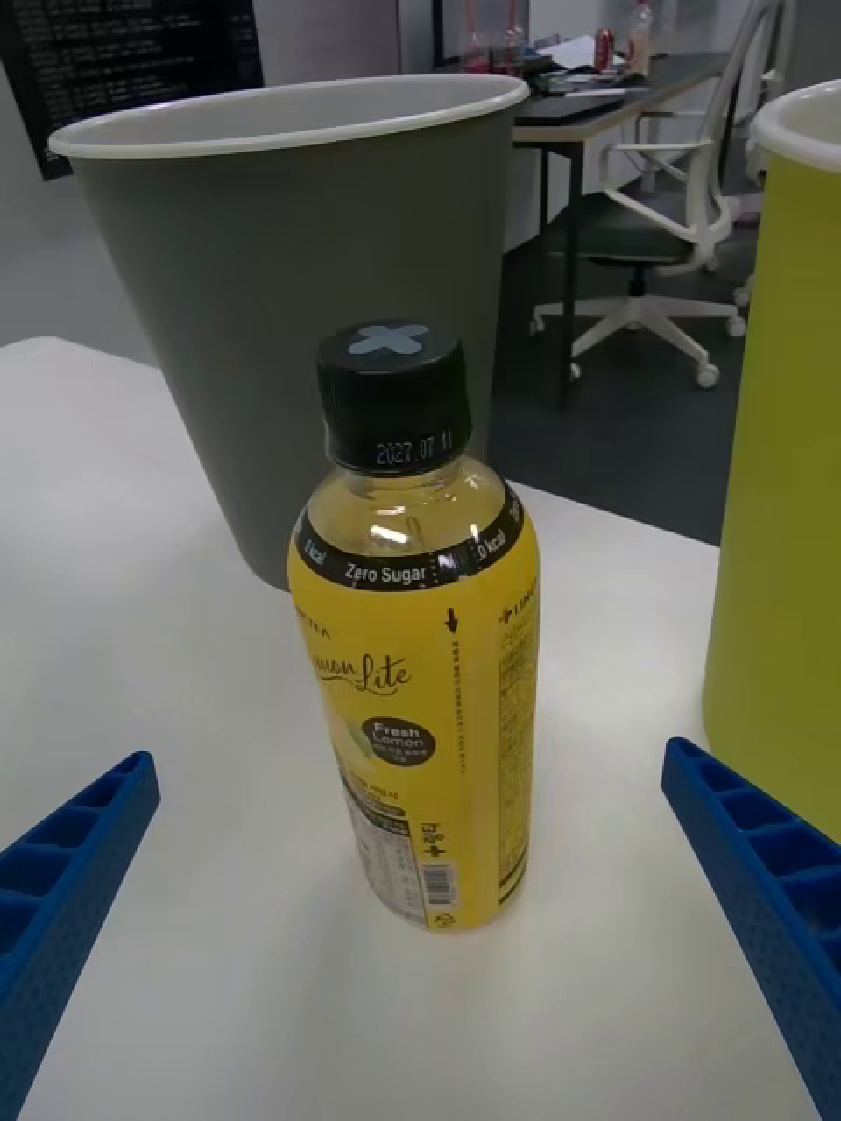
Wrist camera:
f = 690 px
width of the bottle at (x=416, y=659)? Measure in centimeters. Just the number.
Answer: 5.9
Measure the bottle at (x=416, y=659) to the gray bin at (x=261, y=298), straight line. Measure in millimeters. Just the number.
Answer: 179
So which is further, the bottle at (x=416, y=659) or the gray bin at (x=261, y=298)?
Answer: gray bin
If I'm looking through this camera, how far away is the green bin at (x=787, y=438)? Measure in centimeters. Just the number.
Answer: 18.7
